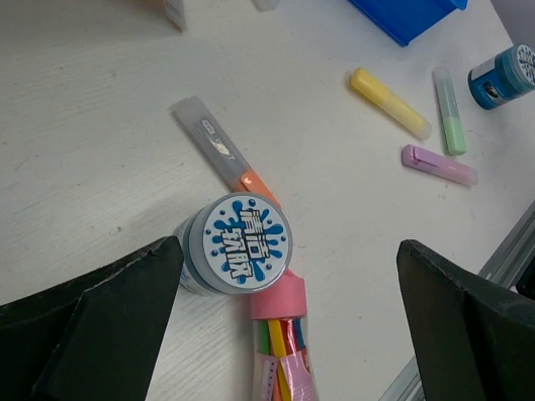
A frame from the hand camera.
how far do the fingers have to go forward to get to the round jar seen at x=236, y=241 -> 5.4 centimeters.
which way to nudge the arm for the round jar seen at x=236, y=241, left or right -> Left.
